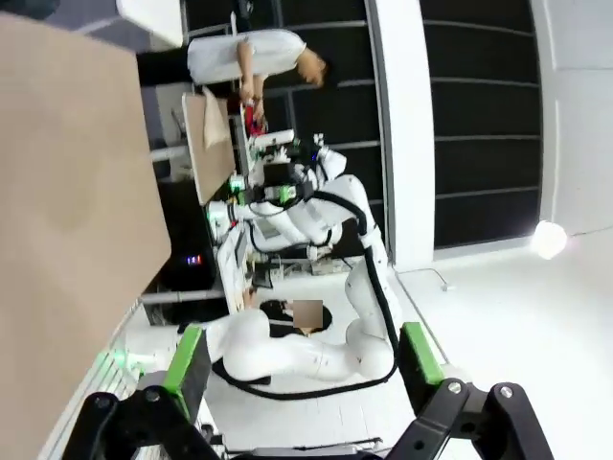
**Question:** What's the distance from my viewpoint to pixel [456, 304]? Answer in a sentence.
**Answer:** Its depth is about 13.1 ft.

**Question:** Tell which is farther away: pixel [317, 103] or pixel [590, 359]. Tell me briefly.
**Answer:** Pixel [317, 103], I'd say.

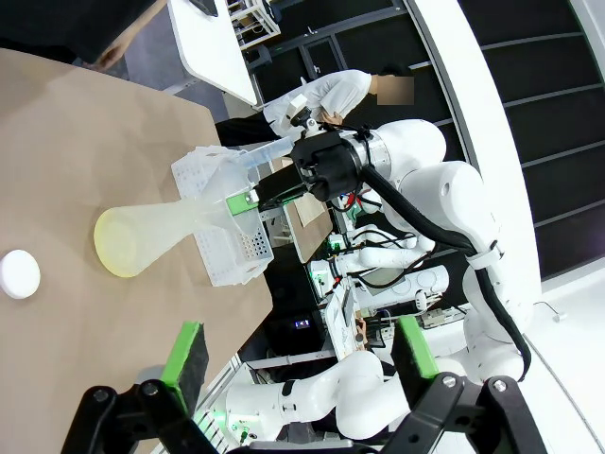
**Question:** What's the distance from my viewpoint to pixel [231, 389]? Answer in a sentence.
**Answer:** Its depth is about 2.7 ft.

**Question:** Tell which is farther away: pixel [355, 289] or pixel [567, 134]. Tell me briefly.
**Answer:** Pixel [567, 134], I'd say.

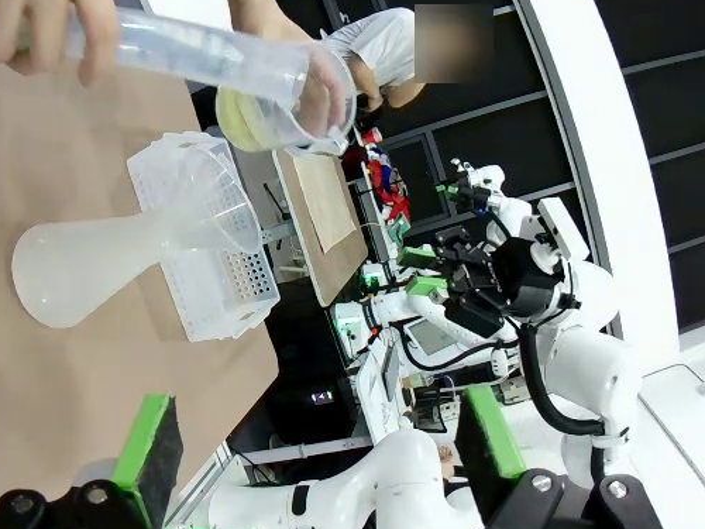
**Question:** What's the distance from my viewpoint to pixel [333, 315]? Answer in a sentence.
**Answer:** Its depth is about 6.1 ft.

**Question:** Tell which is farther away: pixel [356, 234] or pixel [336, 253]. Tell me briefly.
**Answer:** Pixel [356, 234], I'd say.

